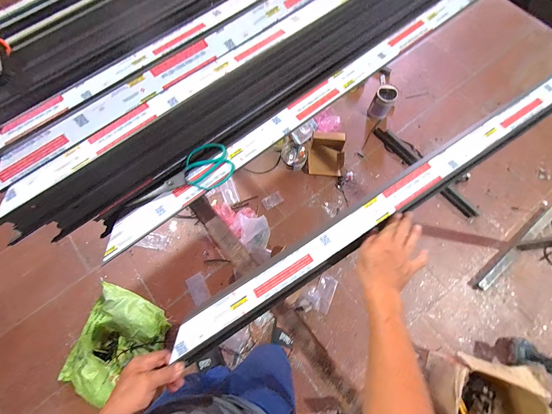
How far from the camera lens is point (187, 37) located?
1.619 feet

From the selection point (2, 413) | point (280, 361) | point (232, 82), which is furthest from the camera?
point (2, 413)

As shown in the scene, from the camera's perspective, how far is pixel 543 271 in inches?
50.02

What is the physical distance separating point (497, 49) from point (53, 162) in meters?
2.454

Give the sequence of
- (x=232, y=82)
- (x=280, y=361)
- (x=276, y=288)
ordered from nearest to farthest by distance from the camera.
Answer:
(x=276, y=288) < (x=232, y=82) < (x=280, y=361)

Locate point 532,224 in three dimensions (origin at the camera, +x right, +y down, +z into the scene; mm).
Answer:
(1359, 91, 1322)

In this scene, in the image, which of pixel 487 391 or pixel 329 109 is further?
pixel 329 109

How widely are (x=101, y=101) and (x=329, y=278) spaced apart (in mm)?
1163

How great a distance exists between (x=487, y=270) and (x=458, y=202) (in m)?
0.376

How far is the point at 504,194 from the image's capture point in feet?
4.630

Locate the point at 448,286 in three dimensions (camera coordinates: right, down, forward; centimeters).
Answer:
(87.6, 40.4, 126.1)

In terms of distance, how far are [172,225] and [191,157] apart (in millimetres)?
922

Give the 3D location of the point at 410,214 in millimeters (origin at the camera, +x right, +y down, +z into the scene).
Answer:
(270, 15, 500)

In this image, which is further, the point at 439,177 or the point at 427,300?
the point at 427,300

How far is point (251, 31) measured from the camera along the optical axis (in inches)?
20.05

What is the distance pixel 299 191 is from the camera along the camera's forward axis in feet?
4.637

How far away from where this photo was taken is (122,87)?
17.57 inches

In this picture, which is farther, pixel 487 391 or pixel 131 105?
pixel 487 391

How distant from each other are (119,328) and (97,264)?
1.271 feet

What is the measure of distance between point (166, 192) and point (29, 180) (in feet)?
0.674

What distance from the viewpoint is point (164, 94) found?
0.458 m

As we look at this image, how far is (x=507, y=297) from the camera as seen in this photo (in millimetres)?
1236

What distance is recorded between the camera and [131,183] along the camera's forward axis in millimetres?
476
